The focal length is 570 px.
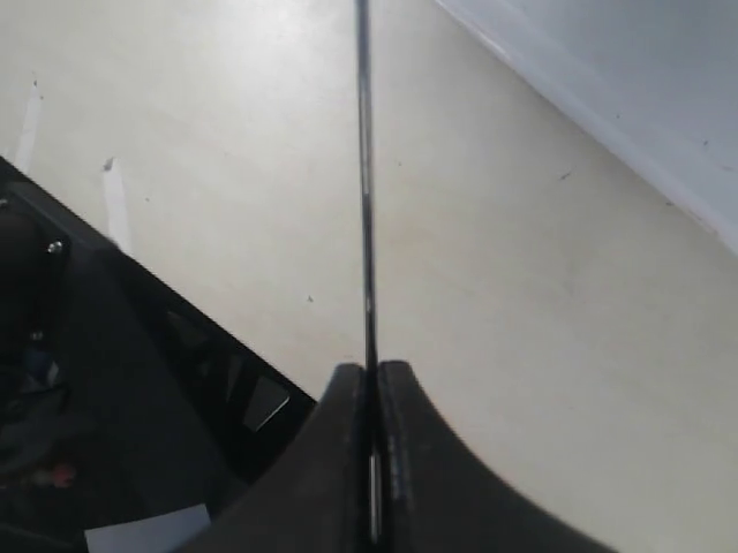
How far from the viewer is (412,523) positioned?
6.4cm

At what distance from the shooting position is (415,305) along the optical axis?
0.27m

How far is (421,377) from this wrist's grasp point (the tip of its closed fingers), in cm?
15.6

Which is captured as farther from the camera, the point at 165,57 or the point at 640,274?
the point at 165,57

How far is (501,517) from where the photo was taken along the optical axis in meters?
0.07

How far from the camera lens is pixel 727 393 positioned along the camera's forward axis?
8.13 inches

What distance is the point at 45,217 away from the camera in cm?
40.1

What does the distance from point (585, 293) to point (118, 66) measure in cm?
32.5

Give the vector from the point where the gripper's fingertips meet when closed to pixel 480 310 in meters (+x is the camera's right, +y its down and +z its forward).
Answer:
(0.049, -0.008, 0.135)

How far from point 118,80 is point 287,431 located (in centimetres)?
29.7

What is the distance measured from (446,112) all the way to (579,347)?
117mm

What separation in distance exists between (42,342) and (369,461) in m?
0.39

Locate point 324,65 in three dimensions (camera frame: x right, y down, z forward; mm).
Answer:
(-22, -97, 293)

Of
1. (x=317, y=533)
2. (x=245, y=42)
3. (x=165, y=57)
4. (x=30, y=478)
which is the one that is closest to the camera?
(x=317, y=533)

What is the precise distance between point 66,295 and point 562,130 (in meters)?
0.34

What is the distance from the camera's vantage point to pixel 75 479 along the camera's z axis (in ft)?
5.42

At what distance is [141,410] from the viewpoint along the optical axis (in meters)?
0.43

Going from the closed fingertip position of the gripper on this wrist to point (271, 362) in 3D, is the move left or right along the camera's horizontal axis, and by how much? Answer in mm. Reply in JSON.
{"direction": "left", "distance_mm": 56}

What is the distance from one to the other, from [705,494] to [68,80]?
0.45m

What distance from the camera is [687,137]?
0.683 feet

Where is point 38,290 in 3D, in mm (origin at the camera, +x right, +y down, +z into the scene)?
(-224, 26, 392)

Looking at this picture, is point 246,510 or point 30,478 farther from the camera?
point 30,478

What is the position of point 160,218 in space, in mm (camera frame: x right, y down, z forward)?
(-132, -22, 365)

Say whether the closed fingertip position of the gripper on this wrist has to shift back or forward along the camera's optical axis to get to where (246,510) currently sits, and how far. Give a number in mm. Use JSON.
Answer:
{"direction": "back", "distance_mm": 52}

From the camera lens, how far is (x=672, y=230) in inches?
8.39

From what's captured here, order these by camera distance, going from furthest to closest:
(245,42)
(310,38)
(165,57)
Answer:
(165,57)
(245,42)
(310,38)

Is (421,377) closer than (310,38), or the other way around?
(421,377)
